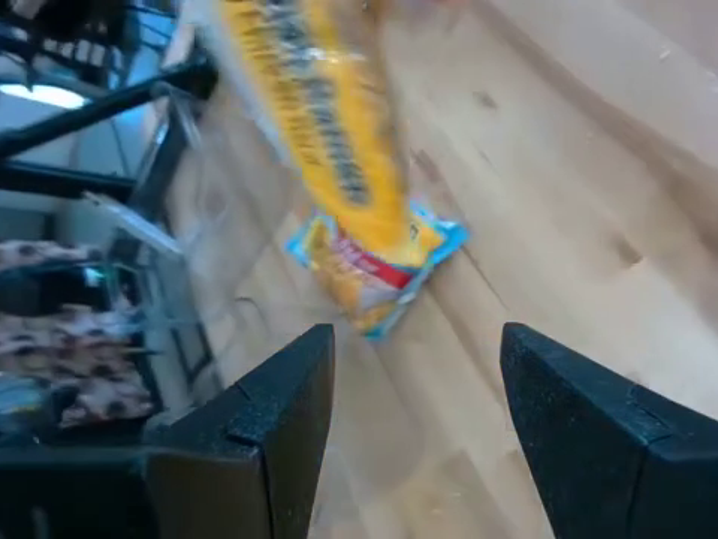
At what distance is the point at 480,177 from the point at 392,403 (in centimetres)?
19.3

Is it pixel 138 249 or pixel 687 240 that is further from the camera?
pixel 138 249

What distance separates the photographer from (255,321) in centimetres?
56.1

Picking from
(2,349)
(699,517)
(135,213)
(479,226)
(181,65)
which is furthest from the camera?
(2,349)

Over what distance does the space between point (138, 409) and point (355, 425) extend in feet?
9.93

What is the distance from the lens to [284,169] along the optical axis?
1.746ft

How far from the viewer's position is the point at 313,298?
0.48 m

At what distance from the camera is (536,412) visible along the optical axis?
8.8cm

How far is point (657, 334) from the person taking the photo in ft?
0.84

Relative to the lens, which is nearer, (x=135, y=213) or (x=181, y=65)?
(x=181, y=65)

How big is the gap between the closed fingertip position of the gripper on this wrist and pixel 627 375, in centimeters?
21.3

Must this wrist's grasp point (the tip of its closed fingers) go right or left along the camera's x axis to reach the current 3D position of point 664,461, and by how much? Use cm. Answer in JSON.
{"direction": "right", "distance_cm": 2.0}

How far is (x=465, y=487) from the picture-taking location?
1.123 ft

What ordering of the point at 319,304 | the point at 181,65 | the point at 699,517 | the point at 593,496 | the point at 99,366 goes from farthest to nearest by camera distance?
1. the point at 99,366
2. the point at 181,65
3. the point at 319,304
4. the point at 593,496
5. the point at 699,517

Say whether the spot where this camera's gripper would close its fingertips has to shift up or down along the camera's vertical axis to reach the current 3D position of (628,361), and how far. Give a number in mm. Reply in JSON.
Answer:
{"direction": "down", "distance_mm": 34}

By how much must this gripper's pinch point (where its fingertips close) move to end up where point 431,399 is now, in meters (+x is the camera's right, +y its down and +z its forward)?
(0.040, 0.080, 0.261)

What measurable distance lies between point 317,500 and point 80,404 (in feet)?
9.35

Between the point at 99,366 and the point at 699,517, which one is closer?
the point at 699,517

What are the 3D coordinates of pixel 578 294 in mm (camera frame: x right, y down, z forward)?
(134, 15, 290)

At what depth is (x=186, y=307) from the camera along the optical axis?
691 mm

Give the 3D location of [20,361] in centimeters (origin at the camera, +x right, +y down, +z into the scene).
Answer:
(-186.4, 50.8, 275.1)

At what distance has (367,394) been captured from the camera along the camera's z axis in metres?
0.42

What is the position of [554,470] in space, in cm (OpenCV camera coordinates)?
(3.4, 3.5, 8.2)

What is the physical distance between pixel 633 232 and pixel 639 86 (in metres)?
0.08

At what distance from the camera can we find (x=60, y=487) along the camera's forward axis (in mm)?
35

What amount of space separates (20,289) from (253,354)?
519 mm
